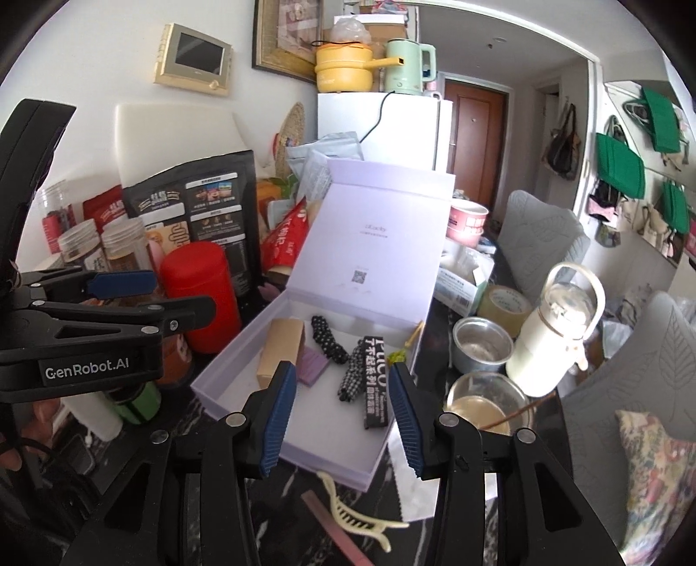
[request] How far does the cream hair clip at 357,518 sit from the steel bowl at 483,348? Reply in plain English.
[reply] A straight line from the steel bowl at 483,348 to the cream hair clip at 357,518 would be 0.314 m long.
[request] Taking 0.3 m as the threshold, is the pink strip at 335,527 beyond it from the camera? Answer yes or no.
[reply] no
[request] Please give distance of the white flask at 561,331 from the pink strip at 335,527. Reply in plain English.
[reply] Measured in 3D, the distance from the white flask at 561,331 to the pink strip at 335,527 is 0.334 m.
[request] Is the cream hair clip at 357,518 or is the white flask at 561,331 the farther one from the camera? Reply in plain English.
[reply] Of the pair the cream hair clip at 357,518 and the white flask at 561,331, the one farther out is the white flask.
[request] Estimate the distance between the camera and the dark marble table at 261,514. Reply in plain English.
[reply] The camera's distance to the dark marble table at 261,514 comes out to 0.199 m.
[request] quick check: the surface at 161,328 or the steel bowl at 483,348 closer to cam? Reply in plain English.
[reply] In the depth comparison of the surface at 161,328 and the steel bowl at 483,348, the closer one is the surface at 161,328.
